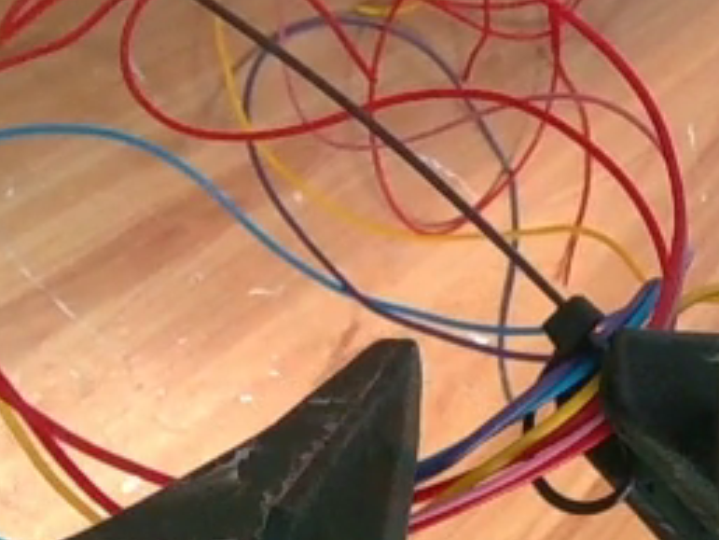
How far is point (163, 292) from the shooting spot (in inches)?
11.80

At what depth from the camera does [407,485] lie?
0.142 meters

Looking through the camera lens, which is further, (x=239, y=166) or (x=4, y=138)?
(x=239, y=166)

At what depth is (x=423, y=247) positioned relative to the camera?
0.366 m

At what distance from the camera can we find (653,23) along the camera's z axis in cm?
44.0

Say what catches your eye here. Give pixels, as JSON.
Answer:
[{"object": "wires", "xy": [351, 26]}]

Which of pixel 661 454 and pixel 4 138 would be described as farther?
pixel 4 138

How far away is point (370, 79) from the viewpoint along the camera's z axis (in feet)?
1.104

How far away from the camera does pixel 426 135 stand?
358 millimetres

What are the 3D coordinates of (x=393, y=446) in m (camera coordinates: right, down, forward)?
(0.004, 0.021, 0.135)

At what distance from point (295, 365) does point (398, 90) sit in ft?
0.297

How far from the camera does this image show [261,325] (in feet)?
1.062

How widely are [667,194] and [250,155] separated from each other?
22.8cm

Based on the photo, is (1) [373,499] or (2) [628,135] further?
(2) [628,135]

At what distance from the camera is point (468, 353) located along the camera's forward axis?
39.0cm

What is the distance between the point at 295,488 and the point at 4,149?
0.189 meters

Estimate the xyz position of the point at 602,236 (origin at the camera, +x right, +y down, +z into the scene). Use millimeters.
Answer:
(99, -14, 437)

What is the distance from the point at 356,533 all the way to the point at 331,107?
0.227m
